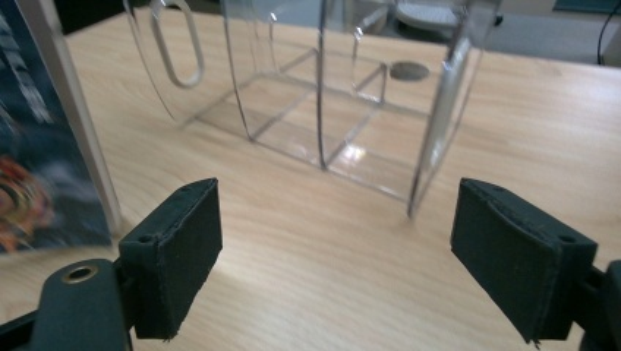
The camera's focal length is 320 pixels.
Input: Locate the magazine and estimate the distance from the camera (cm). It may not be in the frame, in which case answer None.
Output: (44, 145), 18 centimetres
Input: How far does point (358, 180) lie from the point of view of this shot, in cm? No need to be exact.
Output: 26
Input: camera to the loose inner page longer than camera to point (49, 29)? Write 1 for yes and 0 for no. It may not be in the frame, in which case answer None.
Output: None
